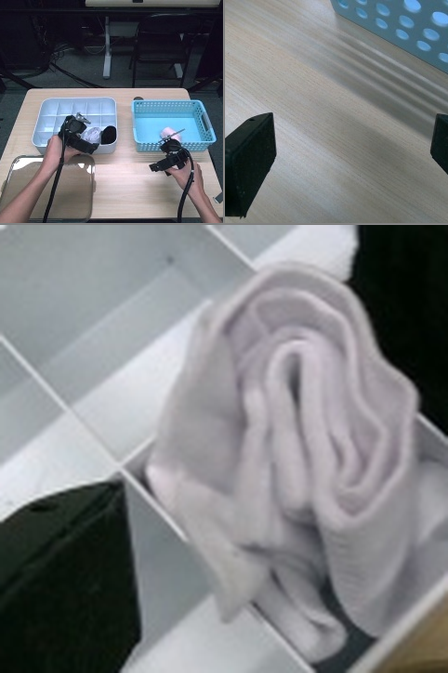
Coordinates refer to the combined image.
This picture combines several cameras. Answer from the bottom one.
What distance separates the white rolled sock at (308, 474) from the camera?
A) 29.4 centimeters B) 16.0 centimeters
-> B) 16.0 centimeters
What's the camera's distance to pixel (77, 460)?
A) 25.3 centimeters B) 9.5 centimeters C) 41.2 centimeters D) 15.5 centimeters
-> A) 25.3 centimeters
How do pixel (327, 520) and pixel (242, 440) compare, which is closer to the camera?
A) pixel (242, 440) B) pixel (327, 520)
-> B) pixel (327, 520)
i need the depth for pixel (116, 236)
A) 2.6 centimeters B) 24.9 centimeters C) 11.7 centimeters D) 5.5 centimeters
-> B) 24.9 centimeters
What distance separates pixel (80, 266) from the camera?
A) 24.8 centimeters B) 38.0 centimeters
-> A) 24.8 centimeters
